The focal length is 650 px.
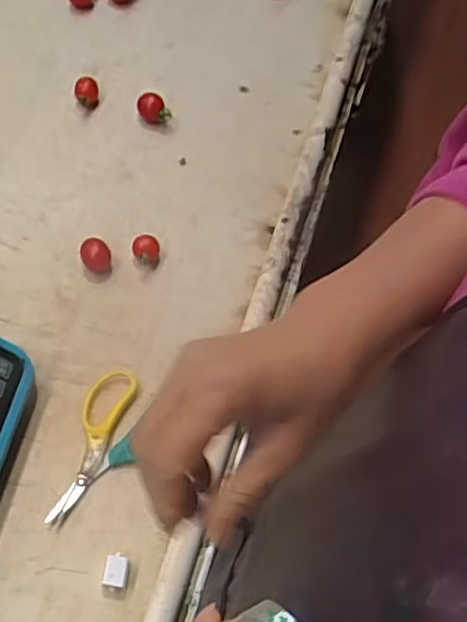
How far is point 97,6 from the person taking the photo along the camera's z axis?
833 millimetres

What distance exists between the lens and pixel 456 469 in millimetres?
240

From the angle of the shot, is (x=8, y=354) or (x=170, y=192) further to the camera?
(x=170, y=192)

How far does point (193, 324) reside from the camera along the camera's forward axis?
64.1 cm

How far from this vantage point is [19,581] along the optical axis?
502 mm

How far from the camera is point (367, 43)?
2.769 feet

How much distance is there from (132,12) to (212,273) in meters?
0.38

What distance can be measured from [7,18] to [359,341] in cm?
69.3

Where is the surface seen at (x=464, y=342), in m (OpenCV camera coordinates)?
(0.094, 0.014, 0.280)

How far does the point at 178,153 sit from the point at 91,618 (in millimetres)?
490

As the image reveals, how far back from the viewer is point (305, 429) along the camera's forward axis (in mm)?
303

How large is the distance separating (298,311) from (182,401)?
3.09 inches

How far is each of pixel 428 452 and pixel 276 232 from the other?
1.465 feet

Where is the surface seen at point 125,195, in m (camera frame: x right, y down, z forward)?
(-0.117, -0.121, 0.710)

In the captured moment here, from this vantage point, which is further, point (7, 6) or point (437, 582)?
point (7, 6)

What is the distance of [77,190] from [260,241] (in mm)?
203

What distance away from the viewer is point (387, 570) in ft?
0.81

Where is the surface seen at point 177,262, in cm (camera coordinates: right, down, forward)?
(-5.9, -4.7, 67.2)

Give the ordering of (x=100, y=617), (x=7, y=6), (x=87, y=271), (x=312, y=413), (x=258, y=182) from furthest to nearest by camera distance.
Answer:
(x=7, y=6) → (x=258, y=182) → (x=87, y=271) → (x=100, y=617) → (x=312, y=413)

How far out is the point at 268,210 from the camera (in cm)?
72.1

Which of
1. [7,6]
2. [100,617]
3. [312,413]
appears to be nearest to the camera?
[312,413]

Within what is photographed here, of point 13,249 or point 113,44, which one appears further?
point 113,44

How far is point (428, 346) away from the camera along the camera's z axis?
30.3 cm
